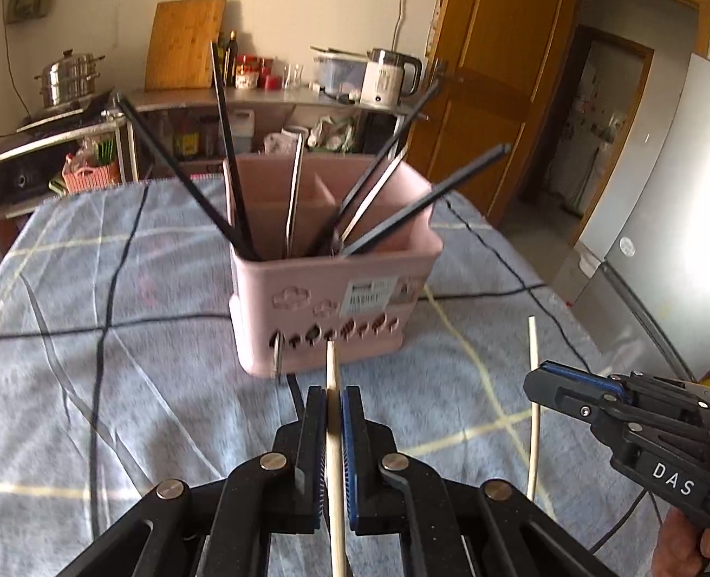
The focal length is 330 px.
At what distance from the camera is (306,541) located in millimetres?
161

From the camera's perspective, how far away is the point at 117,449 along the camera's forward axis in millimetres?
169

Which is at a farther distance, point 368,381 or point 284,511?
point 368,381

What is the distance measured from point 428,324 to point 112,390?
0.965 feet

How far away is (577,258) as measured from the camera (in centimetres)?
236.1

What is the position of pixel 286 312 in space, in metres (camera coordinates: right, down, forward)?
(-0.046, 0.016, 0.218)

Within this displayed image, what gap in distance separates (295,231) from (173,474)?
7.37 inches

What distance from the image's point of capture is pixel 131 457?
0.17m

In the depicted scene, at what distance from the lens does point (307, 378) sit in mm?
255

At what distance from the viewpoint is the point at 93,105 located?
77.7cm

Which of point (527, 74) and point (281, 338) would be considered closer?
point (281, 338)

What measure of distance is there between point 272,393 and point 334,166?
185mm

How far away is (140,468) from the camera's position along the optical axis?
0.17m

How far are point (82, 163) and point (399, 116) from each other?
1.21 meters

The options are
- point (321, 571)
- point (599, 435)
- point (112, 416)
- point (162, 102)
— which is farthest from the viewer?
point (162, 102)

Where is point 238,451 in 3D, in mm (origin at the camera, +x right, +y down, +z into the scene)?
(-78, 109, 196)

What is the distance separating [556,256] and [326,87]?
2060 millimetres

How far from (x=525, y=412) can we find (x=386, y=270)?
19.2 centimetres

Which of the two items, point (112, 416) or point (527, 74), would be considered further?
point (527, 74)

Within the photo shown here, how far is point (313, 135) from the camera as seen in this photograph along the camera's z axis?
141.1cm

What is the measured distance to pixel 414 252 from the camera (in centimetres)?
22.4

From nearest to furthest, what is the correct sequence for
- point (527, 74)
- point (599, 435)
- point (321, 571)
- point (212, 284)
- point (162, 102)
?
1. point (599, 435)
2. point (321, 571)
3. point (212, 284)
4. point (162, 102)
5. point (527, 74)

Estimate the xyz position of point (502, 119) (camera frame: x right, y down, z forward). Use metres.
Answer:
(0.750, -0.857, 1.406)
